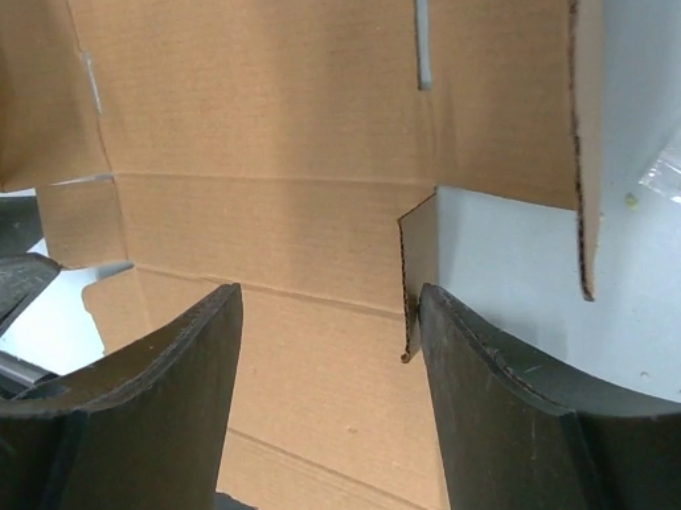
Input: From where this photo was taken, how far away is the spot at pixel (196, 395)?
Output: 10.2 centimetres
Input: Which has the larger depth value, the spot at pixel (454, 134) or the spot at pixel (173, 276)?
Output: The spot at pixel (173, 276)
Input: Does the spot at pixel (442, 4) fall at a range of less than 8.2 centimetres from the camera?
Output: Nope
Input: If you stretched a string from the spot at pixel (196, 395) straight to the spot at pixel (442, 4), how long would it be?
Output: 12.5 centimetres
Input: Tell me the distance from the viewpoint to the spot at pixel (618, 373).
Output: 16.3 centimetres
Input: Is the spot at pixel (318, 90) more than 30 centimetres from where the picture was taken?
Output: Nope
